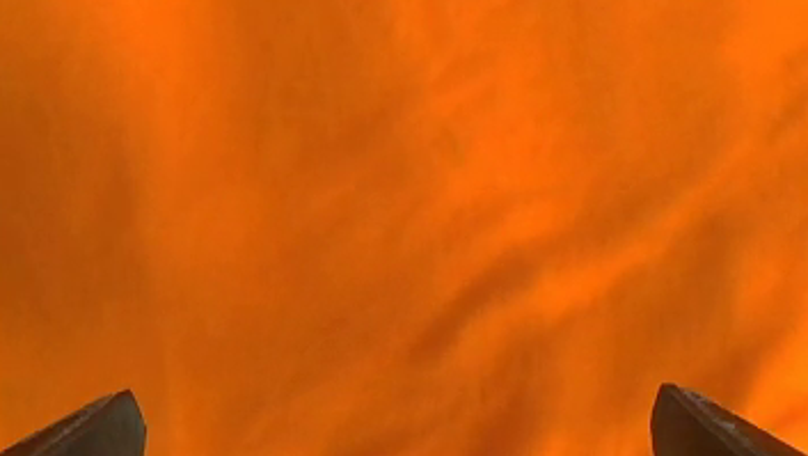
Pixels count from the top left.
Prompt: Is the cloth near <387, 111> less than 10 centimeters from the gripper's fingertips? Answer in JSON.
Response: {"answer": true}

